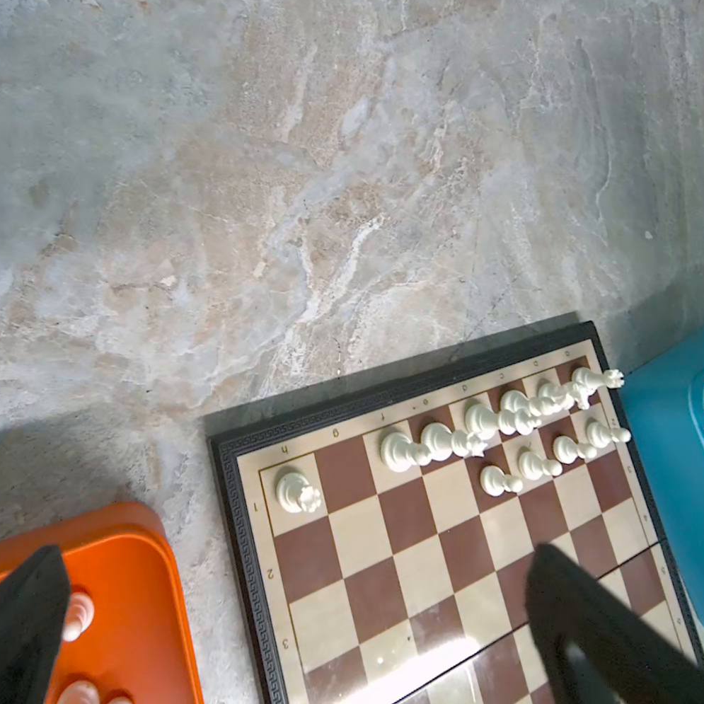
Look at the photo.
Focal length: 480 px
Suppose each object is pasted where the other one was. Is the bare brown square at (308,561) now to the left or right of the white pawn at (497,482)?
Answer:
right
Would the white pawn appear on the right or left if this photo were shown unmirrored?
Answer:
right
